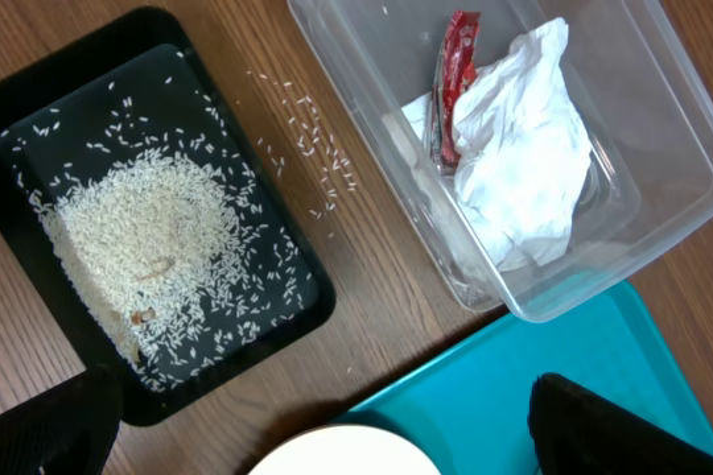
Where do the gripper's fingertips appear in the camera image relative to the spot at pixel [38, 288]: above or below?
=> below
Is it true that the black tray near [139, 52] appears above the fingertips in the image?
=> yes
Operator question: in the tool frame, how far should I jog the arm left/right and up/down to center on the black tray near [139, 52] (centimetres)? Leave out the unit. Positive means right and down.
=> -15.1, -5.7
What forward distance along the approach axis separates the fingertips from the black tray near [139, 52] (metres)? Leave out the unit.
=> 0.301
